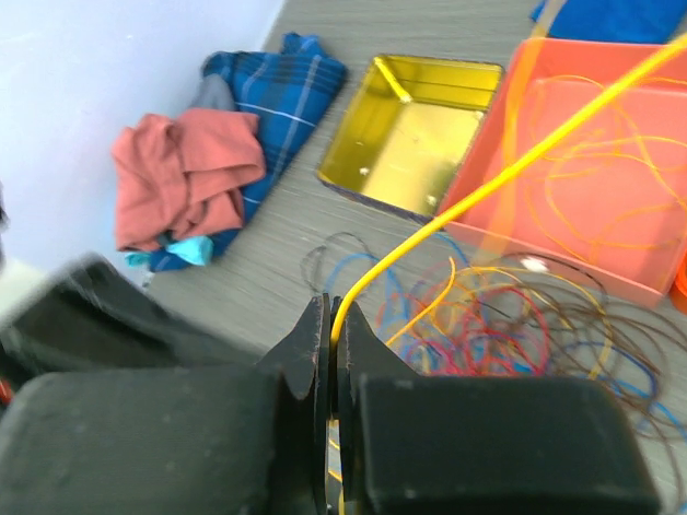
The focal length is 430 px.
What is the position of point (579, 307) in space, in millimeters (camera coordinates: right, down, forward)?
(204, 44, 367)

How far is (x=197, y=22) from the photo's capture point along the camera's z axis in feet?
2.273

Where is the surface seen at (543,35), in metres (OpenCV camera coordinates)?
(0.215, -0.239, 0.457)

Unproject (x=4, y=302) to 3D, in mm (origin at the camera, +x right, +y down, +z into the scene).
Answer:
(-134, 18, 169)

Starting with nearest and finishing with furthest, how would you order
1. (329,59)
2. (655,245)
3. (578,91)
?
(655,245) → (578,91) → (329,59)

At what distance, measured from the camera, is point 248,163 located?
21.82 inches

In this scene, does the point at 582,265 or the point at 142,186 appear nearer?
the point at 582,265

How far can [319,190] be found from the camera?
22.16 inches

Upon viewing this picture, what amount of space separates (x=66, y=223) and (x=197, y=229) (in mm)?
232

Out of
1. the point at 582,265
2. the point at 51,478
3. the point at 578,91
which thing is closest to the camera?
the point at 51,478

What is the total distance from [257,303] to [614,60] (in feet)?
1.526

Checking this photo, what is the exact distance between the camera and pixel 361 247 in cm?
50.5

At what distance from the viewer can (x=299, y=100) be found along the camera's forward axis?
0.574 m

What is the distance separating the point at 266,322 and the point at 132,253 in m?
0.287

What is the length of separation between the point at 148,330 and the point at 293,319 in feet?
1.131

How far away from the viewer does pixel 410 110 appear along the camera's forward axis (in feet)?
1.717

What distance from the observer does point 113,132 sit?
65.7 centimetres

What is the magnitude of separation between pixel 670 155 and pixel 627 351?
0.570ft

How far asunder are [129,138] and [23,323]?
475 millimetres

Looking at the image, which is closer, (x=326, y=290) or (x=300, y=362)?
(x=300, y=362)

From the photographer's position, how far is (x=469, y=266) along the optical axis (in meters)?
0.430

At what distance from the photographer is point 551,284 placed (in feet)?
1.260

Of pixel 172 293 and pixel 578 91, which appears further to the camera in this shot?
pixel 172 293
